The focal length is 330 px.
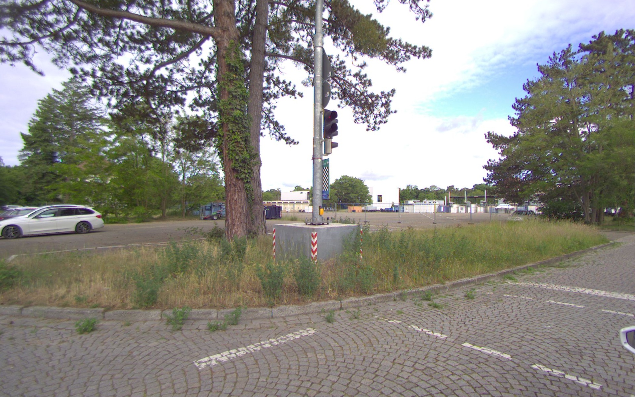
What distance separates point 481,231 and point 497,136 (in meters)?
32.0

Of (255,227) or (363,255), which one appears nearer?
(363,255)

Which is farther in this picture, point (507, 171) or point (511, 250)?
point (507, 171)

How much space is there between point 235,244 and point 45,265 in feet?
12.6

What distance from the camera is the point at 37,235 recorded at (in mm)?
15800

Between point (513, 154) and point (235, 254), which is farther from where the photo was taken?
point (513, 154)

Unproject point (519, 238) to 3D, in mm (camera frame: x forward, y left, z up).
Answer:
(10932, -6684, -1223)

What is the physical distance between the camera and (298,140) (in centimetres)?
1678

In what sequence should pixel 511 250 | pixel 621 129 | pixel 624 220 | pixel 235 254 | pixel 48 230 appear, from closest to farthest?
pixel 235 254 → pixel 511 250 → pixel 48 230 → pixel 621 129 → pixel 624 220

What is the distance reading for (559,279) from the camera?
23.5 ft

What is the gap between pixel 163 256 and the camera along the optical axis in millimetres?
6253

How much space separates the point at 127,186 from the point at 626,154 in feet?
126

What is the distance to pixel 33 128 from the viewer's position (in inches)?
2748

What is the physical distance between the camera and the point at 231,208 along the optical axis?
29.6 ft

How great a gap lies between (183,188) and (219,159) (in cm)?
1980

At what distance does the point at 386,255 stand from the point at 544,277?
357 cm

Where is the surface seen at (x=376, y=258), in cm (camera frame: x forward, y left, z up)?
(701, -122, -119)

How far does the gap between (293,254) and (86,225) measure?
54.9 ft

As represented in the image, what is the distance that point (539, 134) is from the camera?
2757 cm

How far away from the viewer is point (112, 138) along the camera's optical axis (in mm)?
26568

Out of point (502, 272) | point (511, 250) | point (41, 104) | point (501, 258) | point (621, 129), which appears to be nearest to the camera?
point (502, 272)

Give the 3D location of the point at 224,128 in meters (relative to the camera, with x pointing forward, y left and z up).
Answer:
(8.88, 2.60, 1.90)

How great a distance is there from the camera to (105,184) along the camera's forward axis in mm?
25143
